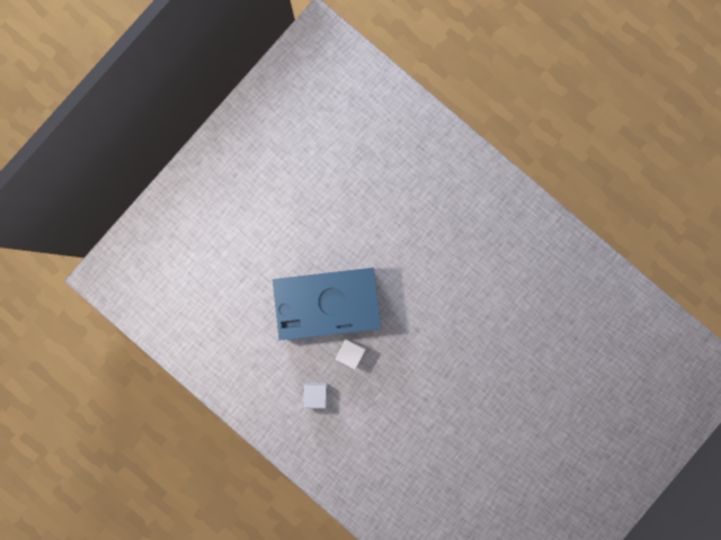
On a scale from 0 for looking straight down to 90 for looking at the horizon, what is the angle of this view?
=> 2°
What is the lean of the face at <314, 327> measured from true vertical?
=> 90°
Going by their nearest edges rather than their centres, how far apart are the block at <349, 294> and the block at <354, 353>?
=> 0.013 meters
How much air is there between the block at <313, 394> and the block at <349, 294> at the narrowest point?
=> 0.088 meters
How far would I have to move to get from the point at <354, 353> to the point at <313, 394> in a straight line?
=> 0.104 meters
